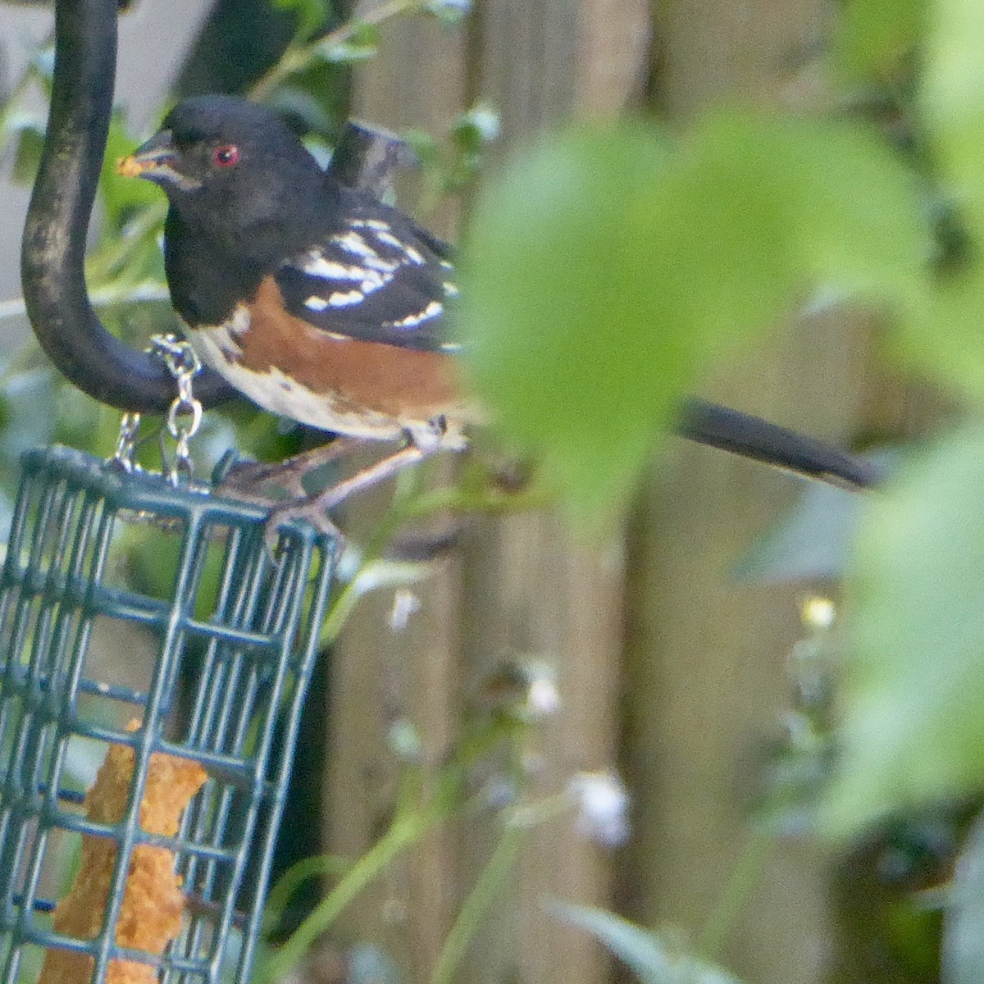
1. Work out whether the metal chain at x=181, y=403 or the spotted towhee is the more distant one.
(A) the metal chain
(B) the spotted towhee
B
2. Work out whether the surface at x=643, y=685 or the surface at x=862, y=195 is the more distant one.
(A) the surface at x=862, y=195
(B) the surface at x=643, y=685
B
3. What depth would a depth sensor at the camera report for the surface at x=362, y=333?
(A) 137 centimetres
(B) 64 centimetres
B
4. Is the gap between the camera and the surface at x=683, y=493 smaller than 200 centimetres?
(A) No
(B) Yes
B
